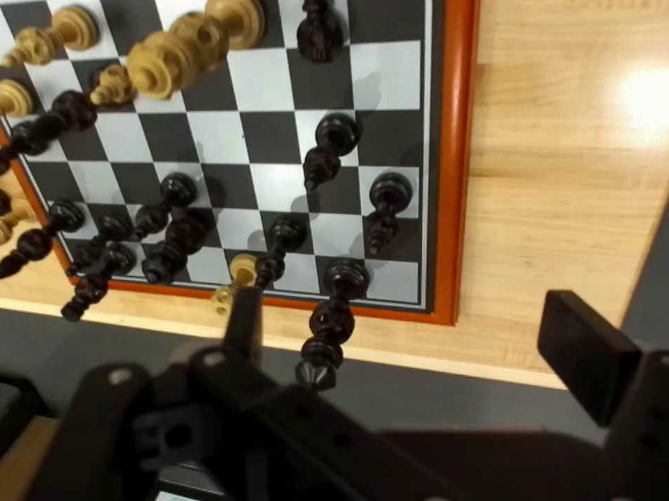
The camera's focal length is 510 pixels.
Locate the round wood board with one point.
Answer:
There isn't a round wood board in this view.
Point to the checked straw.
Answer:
I don't see any checked straw in this image.
